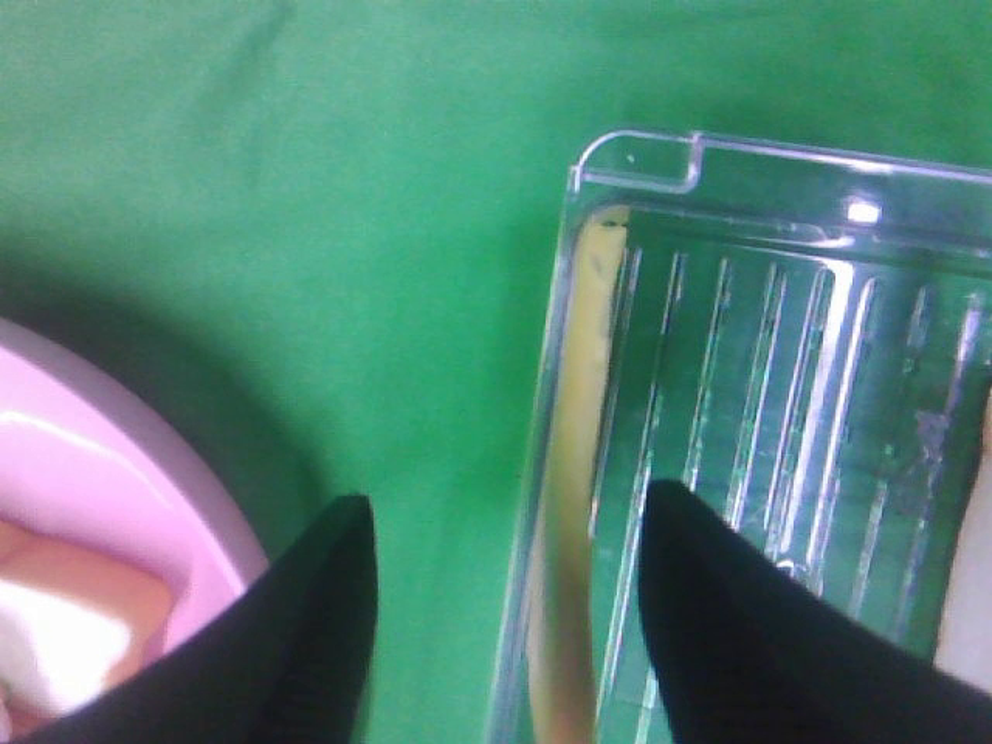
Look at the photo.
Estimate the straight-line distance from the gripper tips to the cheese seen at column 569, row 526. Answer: Estimated at 15 mm.
